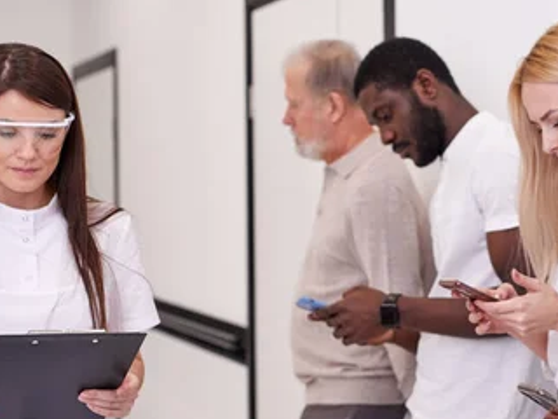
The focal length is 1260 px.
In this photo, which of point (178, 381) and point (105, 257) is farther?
point (178, 381)

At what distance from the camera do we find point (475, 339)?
267 centimetres

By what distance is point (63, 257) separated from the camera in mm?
2262

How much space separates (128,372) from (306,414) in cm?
101

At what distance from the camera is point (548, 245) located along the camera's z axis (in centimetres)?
229

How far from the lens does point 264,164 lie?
14.6 feet

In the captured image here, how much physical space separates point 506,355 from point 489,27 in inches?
32.3

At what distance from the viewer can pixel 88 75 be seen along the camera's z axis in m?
7.22

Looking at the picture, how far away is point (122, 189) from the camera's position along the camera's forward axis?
6559mm

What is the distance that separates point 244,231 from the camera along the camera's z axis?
469cm

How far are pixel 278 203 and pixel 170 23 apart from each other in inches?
63.7

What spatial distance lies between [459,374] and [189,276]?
2.89 m

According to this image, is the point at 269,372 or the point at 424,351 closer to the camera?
the point at 424,351

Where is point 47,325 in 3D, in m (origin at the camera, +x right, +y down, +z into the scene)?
(-0.40, 0.20, 2.23)

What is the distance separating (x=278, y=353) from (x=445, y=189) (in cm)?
174

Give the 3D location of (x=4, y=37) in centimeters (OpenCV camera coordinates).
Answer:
(-158, -99, 744)

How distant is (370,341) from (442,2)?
927 mm

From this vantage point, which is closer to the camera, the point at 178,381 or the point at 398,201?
the point at 398,201

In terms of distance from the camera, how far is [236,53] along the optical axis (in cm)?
472

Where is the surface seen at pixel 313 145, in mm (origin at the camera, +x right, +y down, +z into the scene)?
(88, -164, 3267)

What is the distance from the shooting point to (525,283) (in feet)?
6.84

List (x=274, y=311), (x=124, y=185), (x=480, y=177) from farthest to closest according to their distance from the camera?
(x=124, y=185) → (x=274, y=311) → (x=480, y=177)

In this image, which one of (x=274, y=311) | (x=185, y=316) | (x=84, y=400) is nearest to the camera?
(x=84, y=400)
